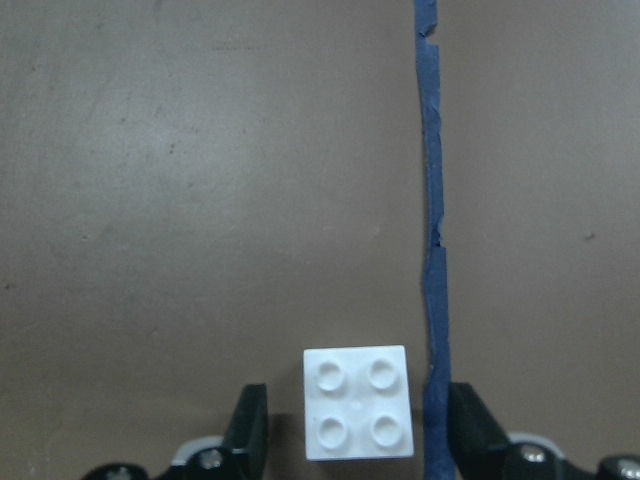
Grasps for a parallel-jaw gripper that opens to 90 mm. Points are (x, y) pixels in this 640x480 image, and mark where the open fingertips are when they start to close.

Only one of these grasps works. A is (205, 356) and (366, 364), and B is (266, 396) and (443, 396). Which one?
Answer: B

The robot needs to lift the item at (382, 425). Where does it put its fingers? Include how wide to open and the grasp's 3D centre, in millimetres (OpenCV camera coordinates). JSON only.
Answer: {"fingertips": [[272, 401], [437, 395]], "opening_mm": 54, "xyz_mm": [9, 53, 151]}

